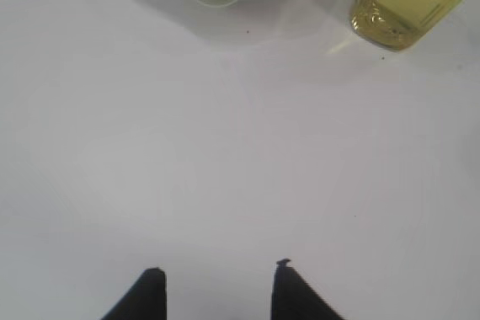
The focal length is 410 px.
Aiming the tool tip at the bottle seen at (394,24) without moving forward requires 14.1 centimeters right and 7.5 centimeters up.
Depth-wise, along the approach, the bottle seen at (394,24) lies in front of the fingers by 25.5 centimeters.
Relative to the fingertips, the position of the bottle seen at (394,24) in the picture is higher.
